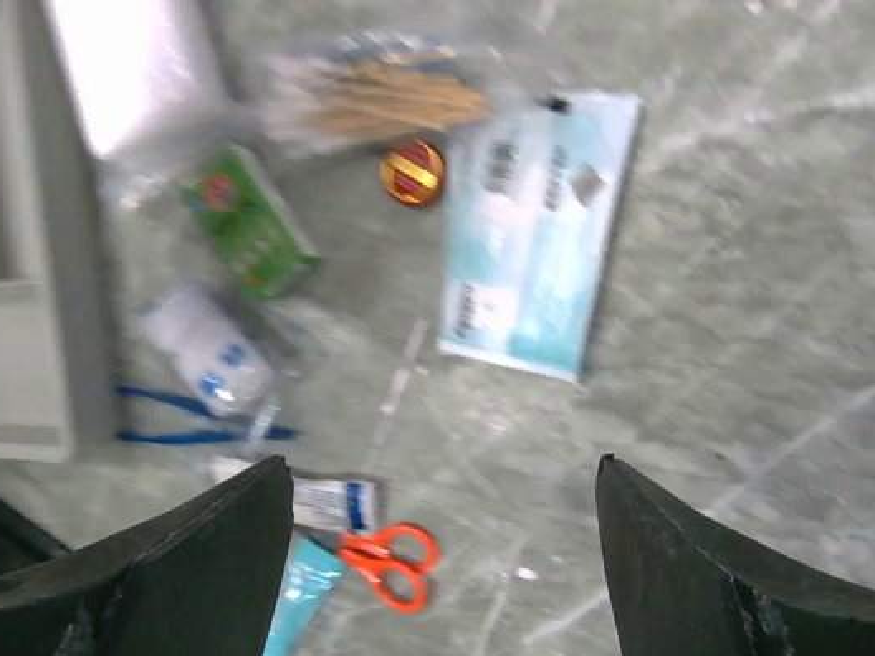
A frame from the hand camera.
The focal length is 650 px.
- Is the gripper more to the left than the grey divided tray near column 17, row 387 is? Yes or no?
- No.
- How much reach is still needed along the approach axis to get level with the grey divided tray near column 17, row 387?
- ~6.0 inches.
